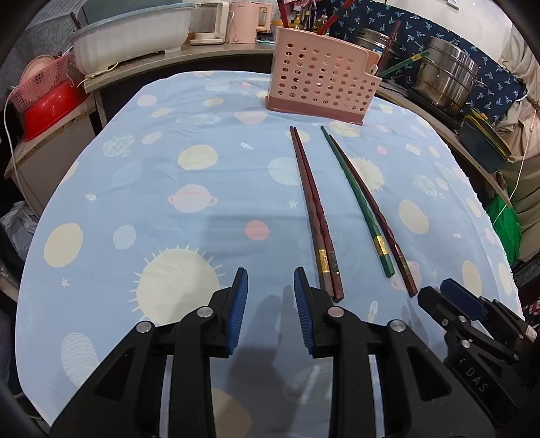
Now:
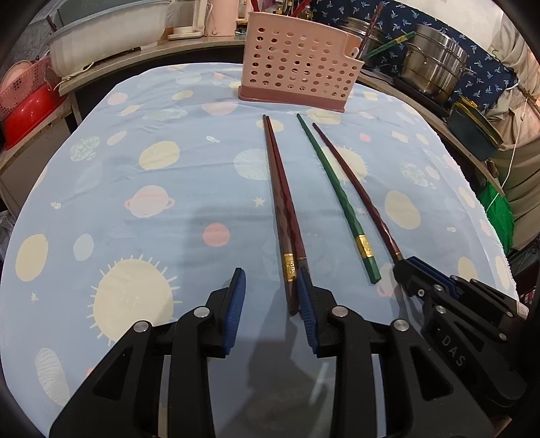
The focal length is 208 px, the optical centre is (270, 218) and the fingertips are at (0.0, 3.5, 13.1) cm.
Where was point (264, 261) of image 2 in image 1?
[299, 255]
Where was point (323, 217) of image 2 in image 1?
[346, 219]
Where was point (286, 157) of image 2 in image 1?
[314, 166]
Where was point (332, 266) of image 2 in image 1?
[354, 261]
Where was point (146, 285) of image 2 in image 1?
[193, 272]
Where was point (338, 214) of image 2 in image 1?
[359, 217]
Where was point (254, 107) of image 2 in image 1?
[282, 118]
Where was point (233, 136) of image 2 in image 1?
[265, 144]
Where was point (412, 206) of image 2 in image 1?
[422, 214]
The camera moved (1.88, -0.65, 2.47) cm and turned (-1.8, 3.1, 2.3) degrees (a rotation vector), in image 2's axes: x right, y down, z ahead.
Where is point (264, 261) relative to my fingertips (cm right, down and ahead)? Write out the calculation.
Match in image 1: (299, 255)
Lens distortion: small
Without the rotation = (299, 255) rotated by (1.8, -3.1, -2.3) degrees = (289, 247)
Shift in x = 289 - 264 = 25 px
Pixels from centre = 289 - 270 = 19 px
Depth = (focal length * move right - pixels from centre * move ahead) / shift = (208 * 1.88 - 19 * 2.47) / 25 = (391.04 - 46.93) / 25 = 344.11 / 25 = 13.8 cm
Right of the camera = (x - centre x) * depth / focal length = (264 - 270) * 13.8 / 208 = -0.4 cm
Down from the camera = (y - centre y) * depth / focal length = (261 - 218) * 13.8 / 208 = 2.9 cm
Offset = (right, down, depth) - fingertips = (-0.4, 2.9, 13.8) - (0.0, 3.5, 13.1) = (-0.4, -0.6, 0.7) cm
If I closed now, would that point be between the fingertips? maybe
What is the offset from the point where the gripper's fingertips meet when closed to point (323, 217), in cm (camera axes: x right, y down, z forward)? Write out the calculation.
Match in image 1: (346, 219)
Lens distortion: too large to triangulate
Depth ≈ 16.8 cm
Right of the camera = (x - centre x) * depth / focal length = (323 - 270) * 16.8 / 208 = 4.3 cm
Down from the camera = (y - centre y) * depth / focal length = (217 - 218) * 16.8 / 208 = -0.1 cm
Offset = (right, down, depth) - fingertips = (4.3, -0.1, 16.8) - (0.0, 3.5, 13.1) = (4.3, -3.6, 3.7) cm
If I closed now, would that point be between the fingertips? no
